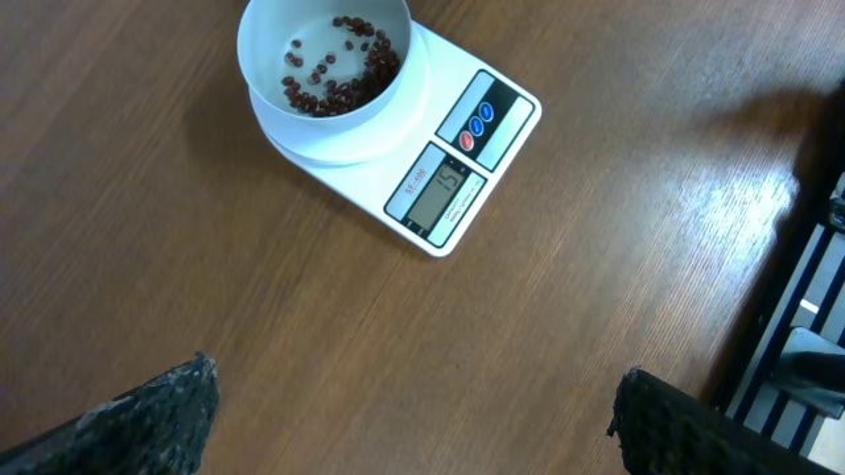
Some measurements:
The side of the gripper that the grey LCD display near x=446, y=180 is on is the right.
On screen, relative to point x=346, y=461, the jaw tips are higher.
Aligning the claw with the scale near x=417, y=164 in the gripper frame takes 0.4cm to the left and 2.4cm down.
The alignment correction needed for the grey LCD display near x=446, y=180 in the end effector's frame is 1.8cm to the right and 3.5cm down.
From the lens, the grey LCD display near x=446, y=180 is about 33.6cm away.
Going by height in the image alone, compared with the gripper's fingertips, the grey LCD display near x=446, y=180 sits higher.
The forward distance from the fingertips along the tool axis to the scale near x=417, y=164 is 25.6cm.
